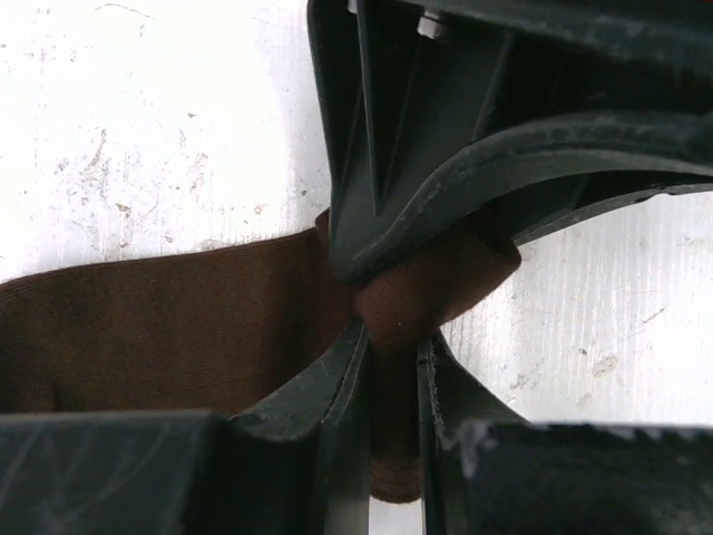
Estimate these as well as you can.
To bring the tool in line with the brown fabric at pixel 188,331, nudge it left.
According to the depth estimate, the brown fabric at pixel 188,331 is 159 mm from the camera.
